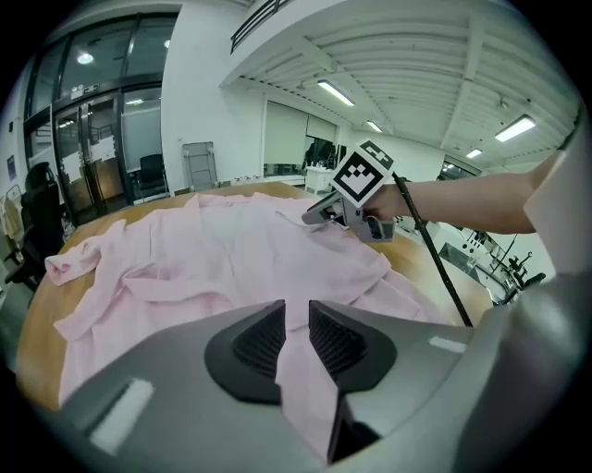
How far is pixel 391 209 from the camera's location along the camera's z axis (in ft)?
0.656

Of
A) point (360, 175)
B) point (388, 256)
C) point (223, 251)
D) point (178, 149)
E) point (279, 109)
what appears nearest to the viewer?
point (360, 175)

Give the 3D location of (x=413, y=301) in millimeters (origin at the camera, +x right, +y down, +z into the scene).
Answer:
(192, 110, 171)

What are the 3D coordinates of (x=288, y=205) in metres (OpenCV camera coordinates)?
(-0.020, -0.089, 0.433)

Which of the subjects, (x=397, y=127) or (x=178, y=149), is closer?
(x=178, y=149)

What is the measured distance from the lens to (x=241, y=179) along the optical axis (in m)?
3.360

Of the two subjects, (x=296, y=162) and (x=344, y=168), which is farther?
(x=296, y=162)

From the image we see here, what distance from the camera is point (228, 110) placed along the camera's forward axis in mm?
2363

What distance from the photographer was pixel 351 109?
3.355 metres

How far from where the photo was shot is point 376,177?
0.158 m

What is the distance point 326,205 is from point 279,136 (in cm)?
451.1

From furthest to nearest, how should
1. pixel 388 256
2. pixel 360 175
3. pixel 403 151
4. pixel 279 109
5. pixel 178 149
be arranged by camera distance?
pixel 403 151 > pixel 279 109 > pixel 178 149 > pixel 388 256 > pixel 360 175

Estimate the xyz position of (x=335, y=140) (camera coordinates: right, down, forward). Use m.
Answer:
(1.711, -3.913, 5.119)

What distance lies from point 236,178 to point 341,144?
15.249 feet

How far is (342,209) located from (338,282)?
0.117 metres

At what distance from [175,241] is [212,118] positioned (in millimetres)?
3604

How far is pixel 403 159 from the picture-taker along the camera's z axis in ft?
13.663

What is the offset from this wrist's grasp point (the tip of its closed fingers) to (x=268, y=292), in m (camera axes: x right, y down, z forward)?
(-0.042, 0.024, 0.064)

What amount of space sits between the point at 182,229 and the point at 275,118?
4.477 metres

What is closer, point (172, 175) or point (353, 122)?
point (172, 175)

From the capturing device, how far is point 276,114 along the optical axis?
322.8 centimetres

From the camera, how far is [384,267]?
0.214 metres

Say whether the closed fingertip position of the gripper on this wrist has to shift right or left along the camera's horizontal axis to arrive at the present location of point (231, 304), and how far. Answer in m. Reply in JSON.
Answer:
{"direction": "left", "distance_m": 0.083}

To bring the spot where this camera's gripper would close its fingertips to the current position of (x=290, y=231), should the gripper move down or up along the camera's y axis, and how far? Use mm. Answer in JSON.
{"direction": "up", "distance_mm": 58}

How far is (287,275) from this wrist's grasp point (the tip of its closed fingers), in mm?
94

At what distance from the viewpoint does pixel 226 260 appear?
0.201 meters

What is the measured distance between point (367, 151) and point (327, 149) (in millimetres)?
6244
